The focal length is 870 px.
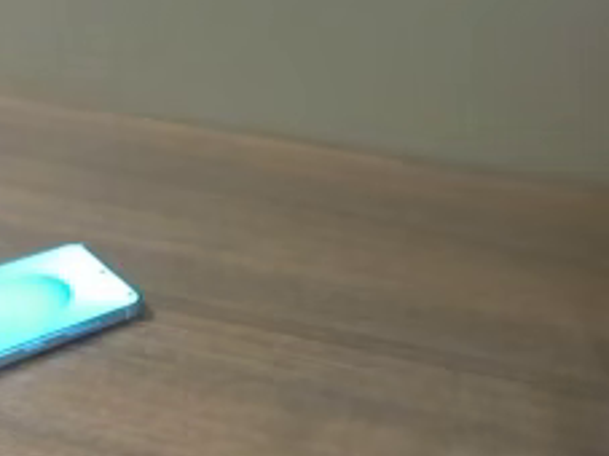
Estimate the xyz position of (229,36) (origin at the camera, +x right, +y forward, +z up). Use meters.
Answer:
(-0.055, 0.624, 0.140)

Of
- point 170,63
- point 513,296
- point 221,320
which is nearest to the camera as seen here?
point 221,320

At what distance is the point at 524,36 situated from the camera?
598mm

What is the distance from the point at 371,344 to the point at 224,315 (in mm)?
75

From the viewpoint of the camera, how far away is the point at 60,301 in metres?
0.42

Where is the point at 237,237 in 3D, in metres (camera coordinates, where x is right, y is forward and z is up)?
(-0.040, 0.511, -0.005)

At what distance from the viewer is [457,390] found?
412 mm

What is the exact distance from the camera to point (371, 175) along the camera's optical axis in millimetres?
609

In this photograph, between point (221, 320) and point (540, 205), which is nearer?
point (221, 320)

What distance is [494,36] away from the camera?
1.972ft

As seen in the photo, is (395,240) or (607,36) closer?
(395,240)

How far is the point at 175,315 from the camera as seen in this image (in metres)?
0.44

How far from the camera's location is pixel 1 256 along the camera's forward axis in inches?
18.27

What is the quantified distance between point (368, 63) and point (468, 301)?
0.22 m

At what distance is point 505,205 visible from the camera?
590 millimetres

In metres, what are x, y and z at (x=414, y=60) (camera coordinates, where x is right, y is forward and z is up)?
(0.078, 0.615, 0.120)

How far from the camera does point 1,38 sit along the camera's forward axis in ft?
2.12

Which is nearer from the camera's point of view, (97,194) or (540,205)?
(97,194)

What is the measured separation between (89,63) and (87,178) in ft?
0.43

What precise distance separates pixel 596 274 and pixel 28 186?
1.141 feet

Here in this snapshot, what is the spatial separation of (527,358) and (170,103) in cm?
34.0

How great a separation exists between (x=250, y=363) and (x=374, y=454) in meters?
0.07

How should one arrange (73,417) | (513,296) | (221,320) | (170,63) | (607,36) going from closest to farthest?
1. (73,417)
2. (221,320)
3. (513,296)
4. (607,36)
5. (170,63)
